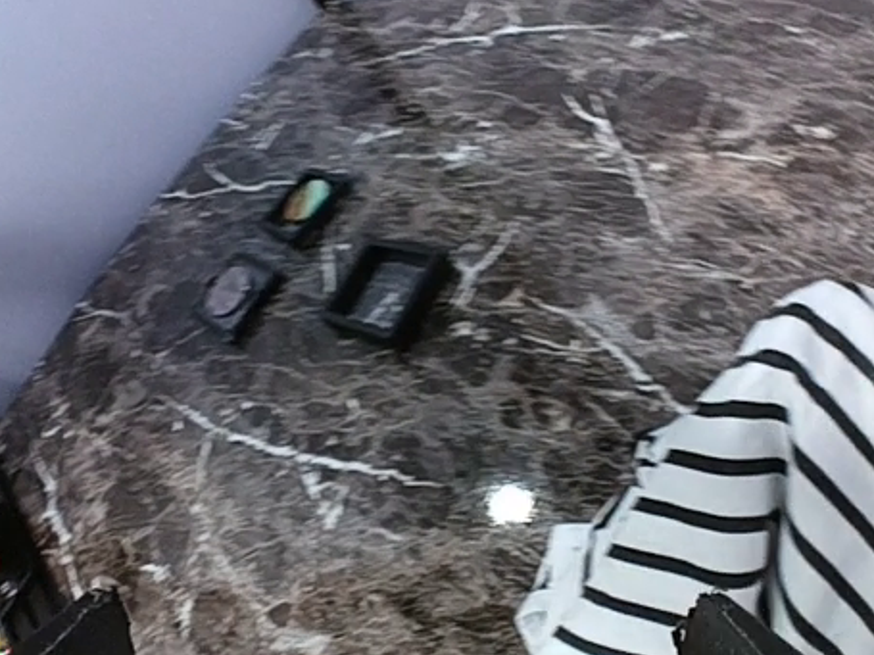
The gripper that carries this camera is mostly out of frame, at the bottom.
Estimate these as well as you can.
Does the garment at [823, 494] lie on the left-hand or right-hand side of the gripper?
Answer:
right
Report the distance the garment at [823, 494] lies ahead of the fingertips along the gripper's heading. (Unit: centimetres) Just the number.
Answer:
6.5
